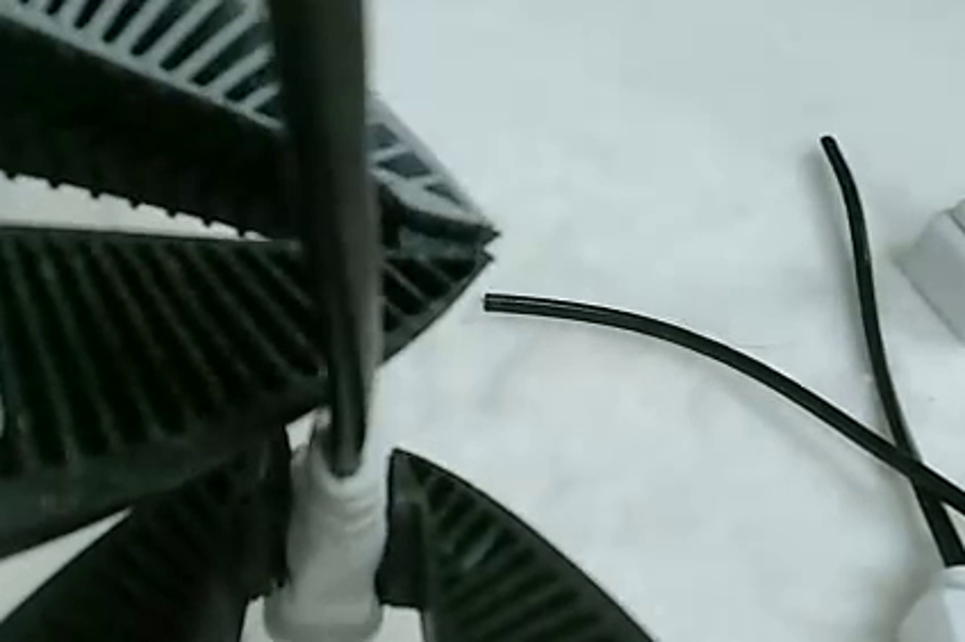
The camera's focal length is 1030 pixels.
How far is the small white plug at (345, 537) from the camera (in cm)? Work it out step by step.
True span ≈ 1.2 cm
Edge pixels: (287, 535), (384, 540)
Span in pixels = √((384 - 287)² + (540 - 535)²) = 97 px
Depth = focal length × true span / span in pixels = 1030 × 1.2 / 97 = 12.7 cm
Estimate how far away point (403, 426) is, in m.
0.24
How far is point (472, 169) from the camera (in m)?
0.30
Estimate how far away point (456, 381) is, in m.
0.25
